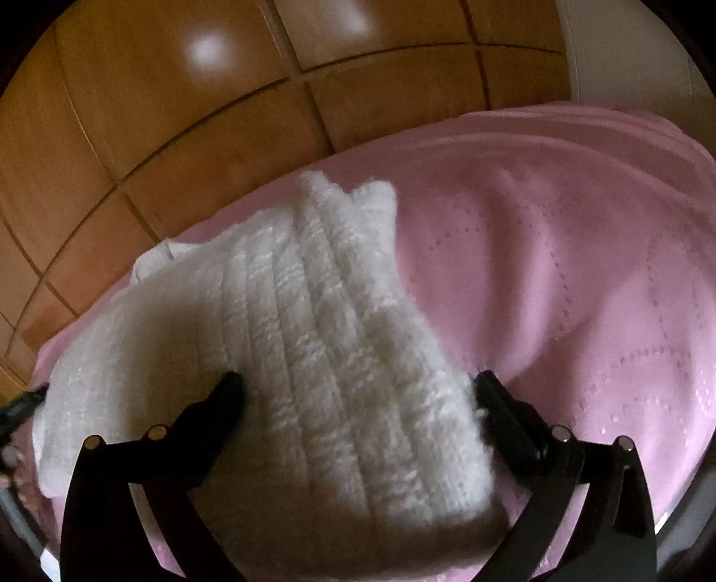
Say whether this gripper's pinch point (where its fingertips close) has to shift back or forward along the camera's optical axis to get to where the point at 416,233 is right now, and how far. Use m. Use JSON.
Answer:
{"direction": "forward", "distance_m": 0.070}

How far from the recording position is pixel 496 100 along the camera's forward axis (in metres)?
0.434

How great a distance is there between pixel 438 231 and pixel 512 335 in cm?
10.0

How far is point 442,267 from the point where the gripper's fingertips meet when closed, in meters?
0.087

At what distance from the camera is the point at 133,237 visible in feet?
1.325

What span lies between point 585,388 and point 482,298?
7.7cm

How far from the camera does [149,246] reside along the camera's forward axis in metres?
0.429

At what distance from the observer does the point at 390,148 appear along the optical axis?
1.232 feet

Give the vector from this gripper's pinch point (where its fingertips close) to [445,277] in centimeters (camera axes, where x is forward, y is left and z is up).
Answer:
(3.3, -5.2, 5.0)

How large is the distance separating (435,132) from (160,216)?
1.695 feet

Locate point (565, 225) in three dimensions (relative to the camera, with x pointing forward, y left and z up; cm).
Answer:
(16.1, -15.8, 5.7)

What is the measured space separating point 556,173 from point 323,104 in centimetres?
37.8

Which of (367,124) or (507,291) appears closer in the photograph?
(507,291)

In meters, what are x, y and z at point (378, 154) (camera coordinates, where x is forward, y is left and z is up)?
(0.369, -0.031, 0.216)

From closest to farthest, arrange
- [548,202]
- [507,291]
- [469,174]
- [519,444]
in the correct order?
1. [519,444]
2. [507,291]
3. [548,202]
4. [469,174]

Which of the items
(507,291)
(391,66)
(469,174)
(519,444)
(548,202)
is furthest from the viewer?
(391,66)

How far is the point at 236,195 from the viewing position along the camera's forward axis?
0.442 m

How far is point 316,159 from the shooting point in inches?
17.65

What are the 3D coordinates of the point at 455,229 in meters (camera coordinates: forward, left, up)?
(0.191, -0.072, 0.052)

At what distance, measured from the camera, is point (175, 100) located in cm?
28.8

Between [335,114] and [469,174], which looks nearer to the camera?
[469,174]

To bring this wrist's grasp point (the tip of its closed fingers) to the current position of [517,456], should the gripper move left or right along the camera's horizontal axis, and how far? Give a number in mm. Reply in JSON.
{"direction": "right", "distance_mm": 49}

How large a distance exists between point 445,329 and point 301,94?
44.6cm

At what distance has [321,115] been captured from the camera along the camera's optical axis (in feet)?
1.299

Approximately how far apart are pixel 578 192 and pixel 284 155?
44.3cm

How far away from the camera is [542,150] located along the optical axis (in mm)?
246
